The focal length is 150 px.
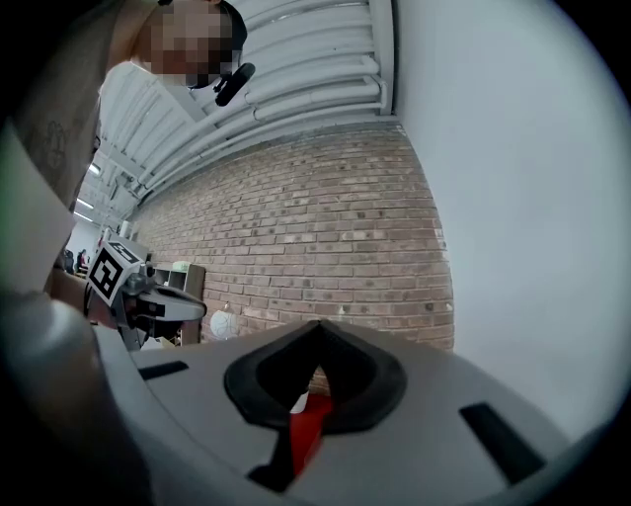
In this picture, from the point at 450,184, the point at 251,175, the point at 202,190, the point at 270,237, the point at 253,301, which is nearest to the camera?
the point at 450,184

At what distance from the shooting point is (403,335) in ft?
1.819

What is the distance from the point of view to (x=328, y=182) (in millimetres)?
871

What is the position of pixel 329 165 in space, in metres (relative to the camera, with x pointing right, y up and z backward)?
(0.092, 0.593, -0.910)

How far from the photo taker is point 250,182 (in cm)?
106.7

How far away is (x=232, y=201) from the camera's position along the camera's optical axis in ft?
3.465

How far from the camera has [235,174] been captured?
1165 mm

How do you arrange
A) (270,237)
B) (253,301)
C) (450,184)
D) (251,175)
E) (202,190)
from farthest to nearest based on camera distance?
1. (202,190)
2. (251,175)
3. (270,237)
4. (253,301)
5. (450,184)

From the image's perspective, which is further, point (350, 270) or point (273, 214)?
point (273, 214)

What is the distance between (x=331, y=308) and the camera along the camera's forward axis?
26.40 inches

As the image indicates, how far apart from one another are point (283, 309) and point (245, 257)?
0.405 meters

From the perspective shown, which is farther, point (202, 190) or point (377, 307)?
point (202, 190)

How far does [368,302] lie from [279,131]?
5.193 ft

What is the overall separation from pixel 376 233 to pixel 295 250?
433 millimetres

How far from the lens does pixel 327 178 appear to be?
88.1 centimetres

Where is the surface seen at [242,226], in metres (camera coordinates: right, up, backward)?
(-0.501, 0.176, -0.948)

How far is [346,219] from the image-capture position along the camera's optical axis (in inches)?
30.35

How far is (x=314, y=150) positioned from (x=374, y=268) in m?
0.959

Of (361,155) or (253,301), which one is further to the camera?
(361,155)

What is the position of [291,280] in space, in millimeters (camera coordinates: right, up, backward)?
(-123, -141, -757)

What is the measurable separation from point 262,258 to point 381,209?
2.383 ft

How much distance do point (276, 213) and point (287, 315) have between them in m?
0.603

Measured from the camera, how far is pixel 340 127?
3.347 ft
